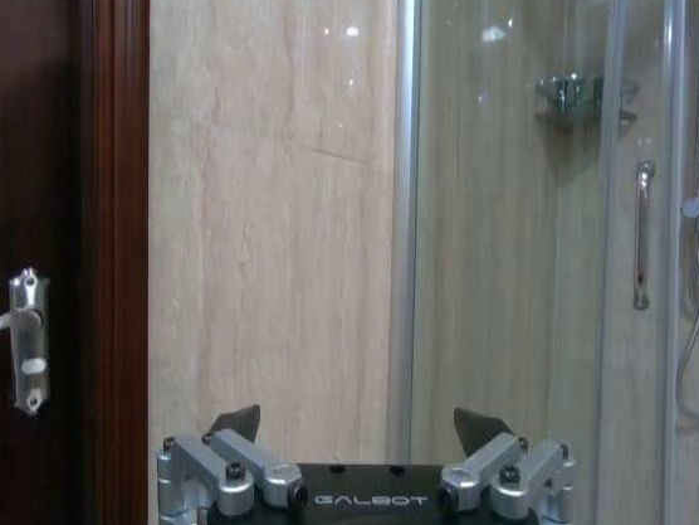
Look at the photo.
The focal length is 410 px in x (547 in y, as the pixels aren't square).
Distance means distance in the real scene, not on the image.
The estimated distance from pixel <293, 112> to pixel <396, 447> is 19.8in.
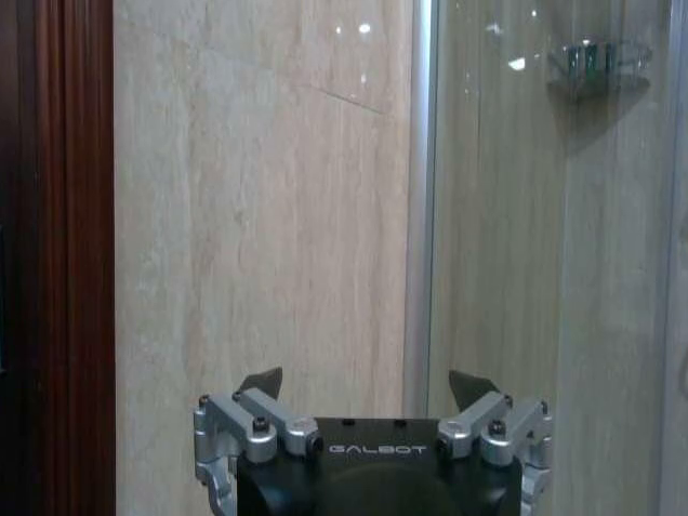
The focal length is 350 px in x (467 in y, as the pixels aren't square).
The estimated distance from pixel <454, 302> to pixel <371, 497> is 21.2in.
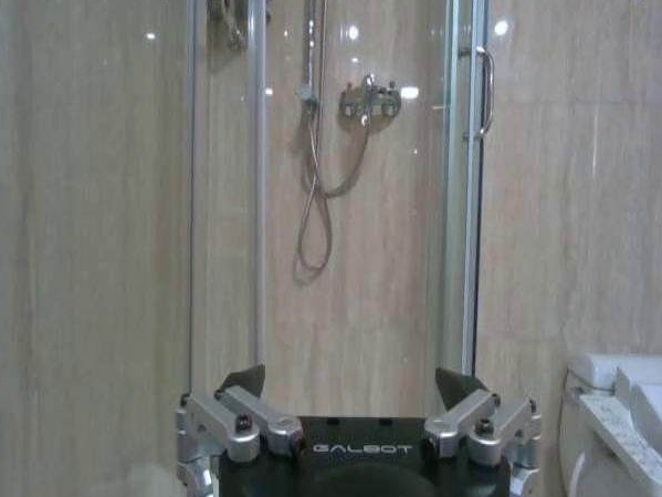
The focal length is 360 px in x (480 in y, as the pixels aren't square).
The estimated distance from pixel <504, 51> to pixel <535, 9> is 4.4in.
